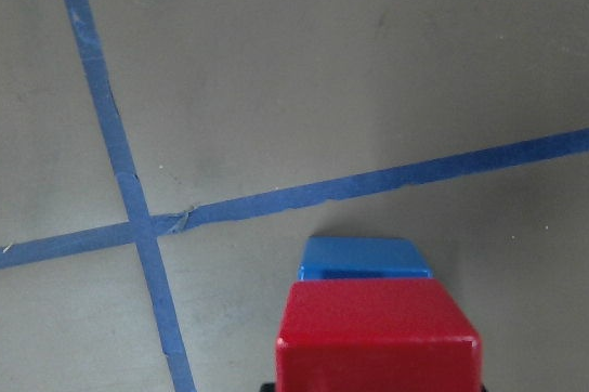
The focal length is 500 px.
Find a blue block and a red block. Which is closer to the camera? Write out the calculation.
Blue block: at (332, 257), depth ≈ 19.8 cm
Red block: at (378, 356), depth ≈ 12.5 cm
Comparison: 12.5 < 19.8
Answer: red block
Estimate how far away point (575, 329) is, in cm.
23.8
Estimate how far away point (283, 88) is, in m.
0.218
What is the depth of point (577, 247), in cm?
23.1
